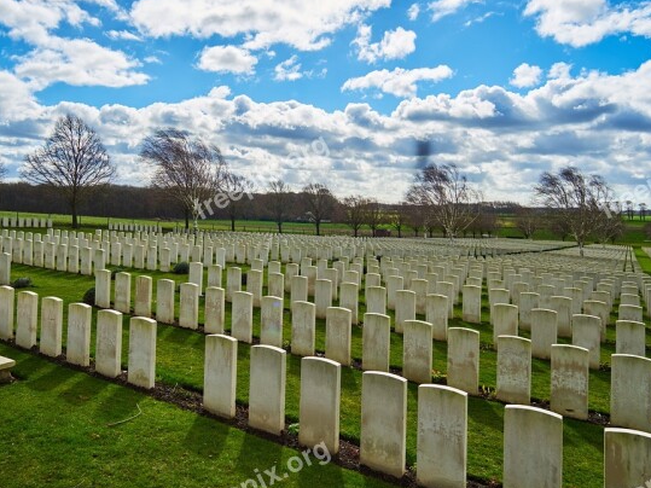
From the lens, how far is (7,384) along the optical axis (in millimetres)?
5419

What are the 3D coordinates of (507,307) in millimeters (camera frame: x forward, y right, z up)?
(8239, 2944, -1016)

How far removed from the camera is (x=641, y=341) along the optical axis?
7.31 m

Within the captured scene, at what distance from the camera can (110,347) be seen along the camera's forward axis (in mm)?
5747

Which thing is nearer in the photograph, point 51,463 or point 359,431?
point 51,463

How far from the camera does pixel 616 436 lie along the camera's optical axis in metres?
3.36

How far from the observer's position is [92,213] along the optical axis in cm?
7033

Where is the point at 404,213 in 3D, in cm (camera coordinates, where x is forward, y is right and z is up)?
(6337, 995, 406)

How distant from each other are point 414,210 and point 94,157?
36.8m

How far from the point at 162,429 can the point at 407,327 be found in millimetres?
3263

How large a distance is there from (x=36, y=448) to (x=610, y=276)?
15977 millimetres

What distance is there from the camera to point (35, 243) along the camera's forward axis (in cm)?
1532

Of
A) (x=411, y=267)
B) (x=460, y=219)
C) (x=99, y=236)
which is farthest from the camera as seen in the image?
(x=460, y=219)

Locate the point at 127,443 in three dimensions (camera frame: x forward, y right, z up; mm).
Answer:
(4180, -1720, -1723)

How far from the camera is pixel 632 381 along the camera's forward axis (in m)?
5.15

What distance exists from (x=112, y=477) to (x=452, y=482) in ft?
8.34

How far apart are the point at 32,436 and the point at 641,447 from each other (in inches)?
183

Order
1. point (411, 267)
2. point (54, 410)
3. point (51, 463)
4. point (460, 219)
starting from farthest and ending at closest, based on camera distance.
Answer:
point (460, 219) → point (411, 267) → point (54, 410) → point (51, 463)

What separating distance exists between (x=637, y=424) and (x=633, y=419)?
49 millimetres

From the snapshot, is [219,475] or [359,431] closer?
[219,475]

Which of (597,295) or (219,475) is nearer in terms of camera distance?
(219,475)

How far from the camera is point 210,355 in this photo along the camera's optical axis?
494cm

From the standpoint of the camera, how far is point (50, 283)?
12.2 m
